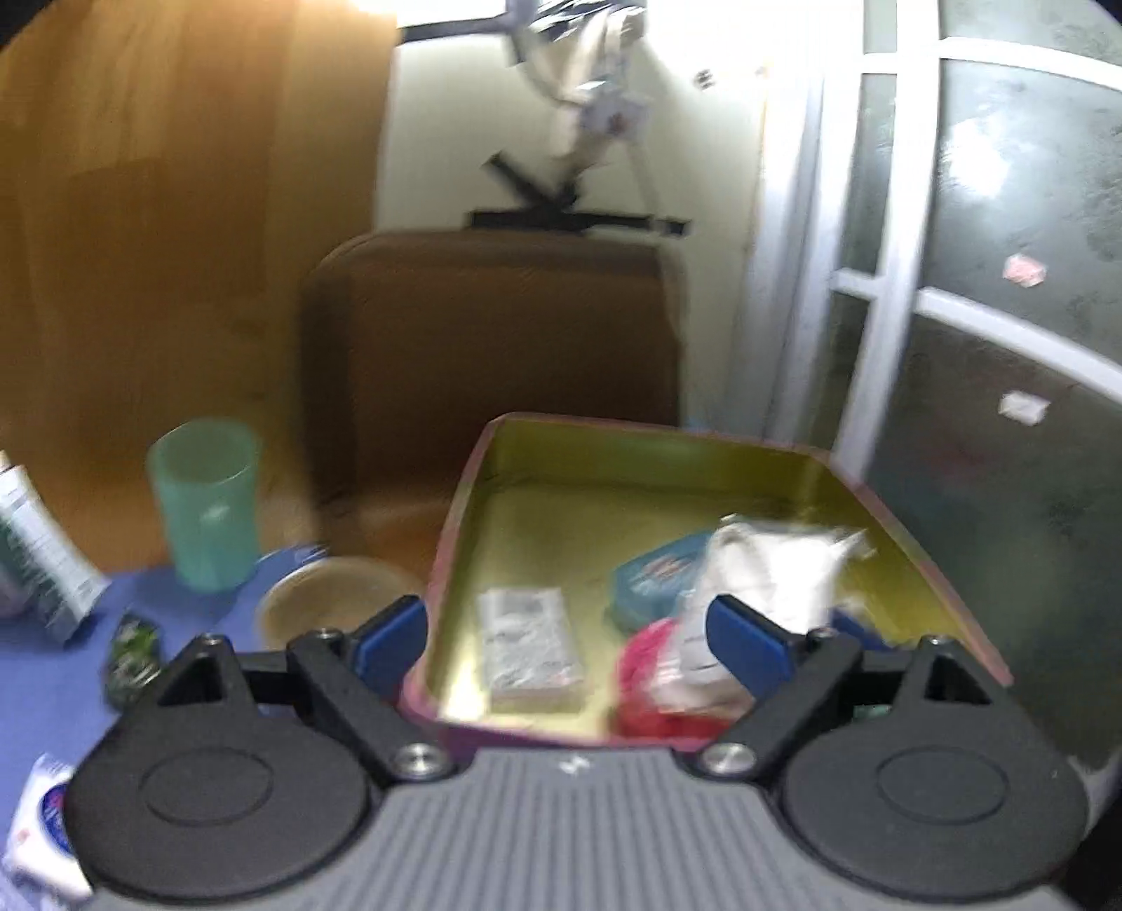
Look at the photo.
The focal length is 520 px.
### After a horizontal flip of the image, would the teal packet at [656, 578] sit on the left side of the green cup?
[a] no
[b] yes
b

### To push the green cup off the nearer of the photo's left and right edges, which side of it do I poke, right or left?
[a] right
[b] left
a

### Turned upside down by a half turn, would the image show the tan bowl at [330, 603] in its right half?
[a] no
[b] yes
b

